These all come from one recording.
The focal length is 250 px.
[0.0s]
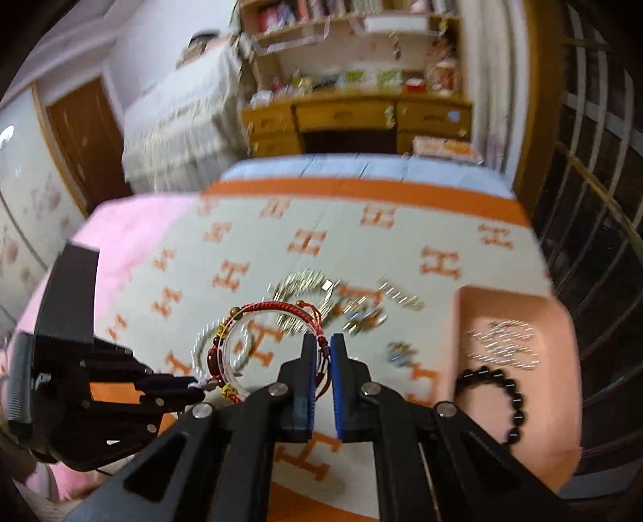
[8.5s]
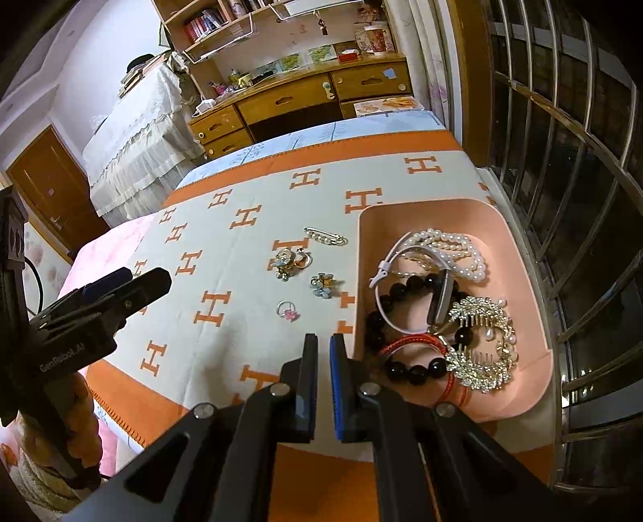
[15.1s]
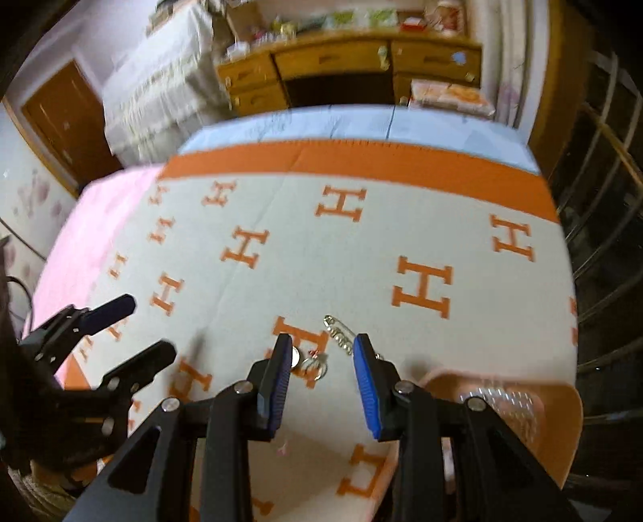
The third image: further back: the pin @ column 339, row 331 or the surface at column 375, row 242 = the surface at column 375, row 242
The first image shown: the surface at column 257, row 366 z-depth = 22.0 centimeters
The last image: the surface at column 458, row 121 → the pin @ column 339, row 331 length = 35.0 centimeters
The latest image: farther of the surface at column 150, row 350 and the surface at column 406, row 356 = the surface at column 406, row 356
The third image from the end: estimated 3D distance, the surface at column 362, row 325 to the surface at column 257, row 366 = 10.9 centimeters
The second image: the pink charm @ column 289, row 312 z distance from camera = 22.8 centimeters
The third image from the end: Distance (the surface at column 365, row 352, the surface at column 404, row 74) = 157.9 centimeters
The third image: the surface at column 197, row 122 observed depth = 104.3 centimeters
